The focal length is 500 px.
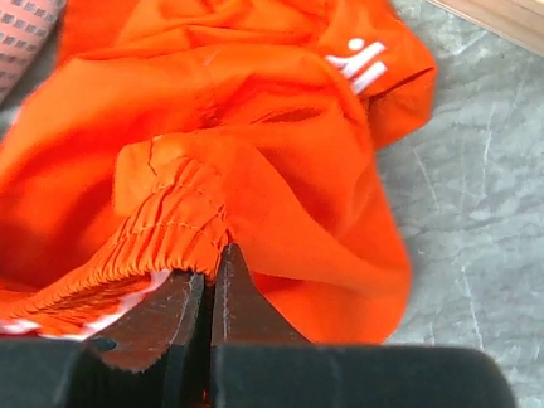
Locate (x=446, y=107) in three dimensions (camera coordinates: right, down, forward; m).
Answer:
(0.093, -0.052, 0.271)

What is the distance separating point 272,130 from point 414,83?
0.296ft

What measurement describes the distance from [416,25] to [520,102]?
0.07 metres

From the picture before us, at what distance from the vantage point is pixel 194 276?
0.11 meters

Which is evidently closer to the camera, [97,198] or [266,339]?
[266,339]

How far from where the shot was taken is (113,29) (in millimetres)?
289

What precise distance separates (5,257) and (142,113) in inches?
4.02

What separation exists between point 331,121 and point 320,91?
24 millimetres

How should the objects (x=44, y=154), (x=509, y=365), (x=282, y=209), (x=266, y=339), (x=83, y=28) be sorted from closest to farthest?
(x=266, y=339) < (x=282, y=209) < (x=44, y=154) < (x=509, y=365) < (x=83, y=28)

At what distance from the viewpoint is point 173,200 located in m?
0.14

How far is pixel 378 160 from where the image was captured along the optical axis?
278 millimetres

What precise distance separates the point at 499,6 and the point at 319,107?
3.77 inches

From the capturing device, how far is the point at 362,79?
257mm

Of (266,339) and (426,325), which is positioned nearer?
(266,339)

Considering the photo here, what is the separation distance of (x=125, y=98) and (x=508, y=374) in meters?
0.24

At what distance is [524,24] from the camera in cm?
24.2

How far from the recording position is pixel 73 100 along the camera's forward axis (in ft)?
0.77

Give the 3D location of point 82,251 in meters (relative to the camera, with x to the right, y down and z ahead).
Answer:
(-0.099, 0.025, 0.252)

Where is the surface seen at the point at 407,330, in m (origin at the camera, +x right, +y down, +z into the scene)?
(0.073, 0.069, 0.276)

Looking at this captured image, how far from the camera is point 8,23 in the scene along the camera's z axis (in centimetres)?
25.5

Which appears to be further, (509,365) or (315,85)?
(509,365)

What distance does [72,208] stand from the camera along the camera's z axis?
249mm

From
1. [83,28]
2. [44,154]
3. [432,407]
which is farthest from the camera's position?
[83,28]
